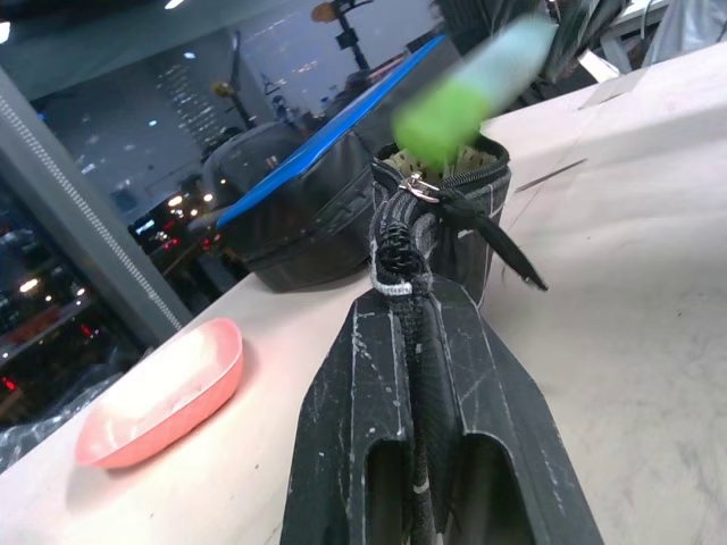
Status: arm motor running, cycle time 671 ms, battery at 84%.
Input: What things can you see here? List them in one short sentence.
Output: I can see a black gripper holding a dark zippered pouch, a pink dish, a black bag with a blue edge, a green and pale blue object, and a pale table by a window.
Input: Less than 10 inches from the camera: is that where the spot at pixel (323, 277) is?
Output: no
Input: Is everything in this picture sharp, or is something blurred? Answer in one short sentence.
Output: The green and pale blue object near the top is blurred, while the gripper is fairly sharp.
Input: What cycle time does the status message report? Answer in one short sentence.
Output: The reported cycle time is 671 ms.
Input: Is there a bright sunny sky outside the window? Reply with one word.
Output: No
Input: What is the distance between the camera and the spot at pixel (500, 175)?
Output: 5.6 inches
Input: What's the range from the camera to the pink dish located at (159, 393)?
Output: 15.9 inches
